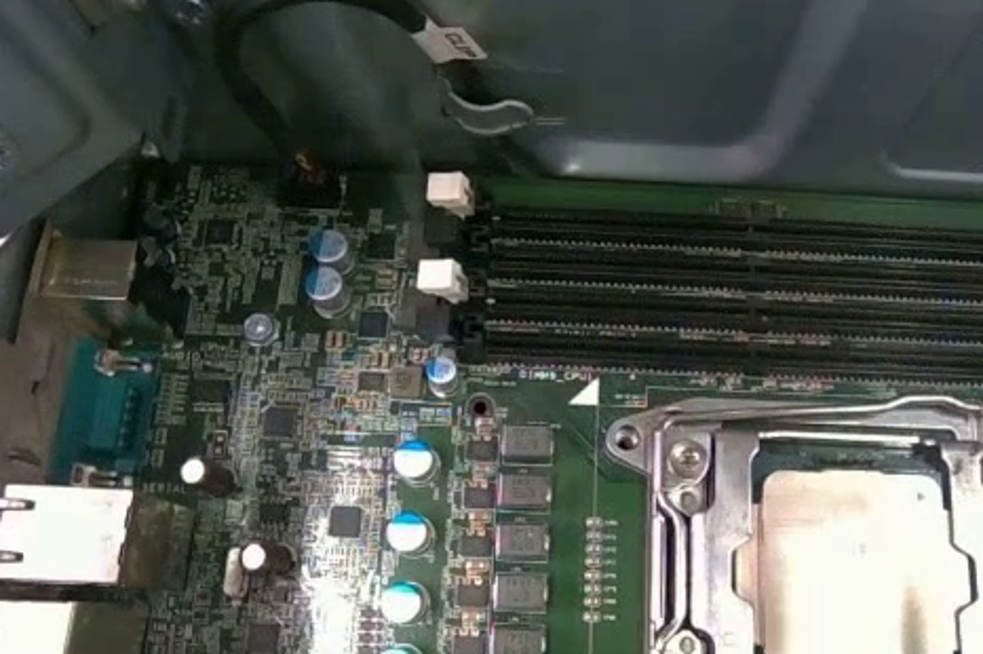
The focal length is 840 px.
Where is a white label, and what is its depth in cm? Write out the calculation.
Location: (444, 43)
Opposite edges: (418, 43), (475, 43)
Apparent size = 475 - 418 = 57 px
Physical size ≈ 1.1 cm
Depth = focal length × physical size / apparent size = 840 × 1.1 / 57 = 16.2 cm
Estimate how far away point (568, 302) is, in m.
0.190
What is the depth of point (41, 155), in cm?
13.1
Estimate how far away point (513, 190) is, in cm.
19.9
